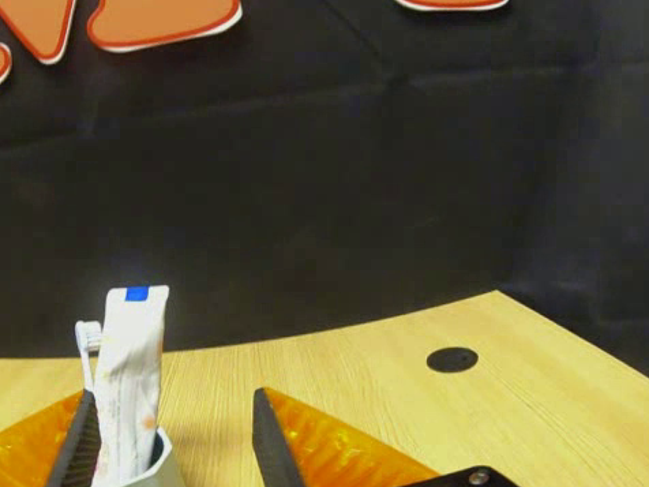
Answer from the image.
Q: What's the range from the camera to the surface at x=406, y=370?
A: The camera is 40.9 centimetres from the surface at x=406, y=370.
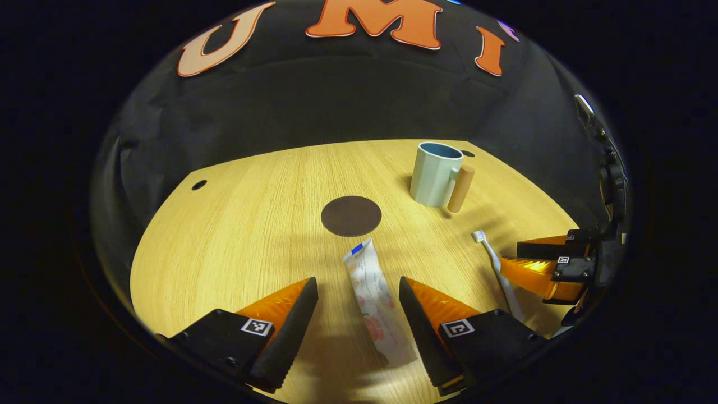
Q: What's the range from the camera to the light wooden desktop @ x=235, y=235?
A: The camera is 22.1 centimetres from the light wooden desktop @ x=235, y=235.
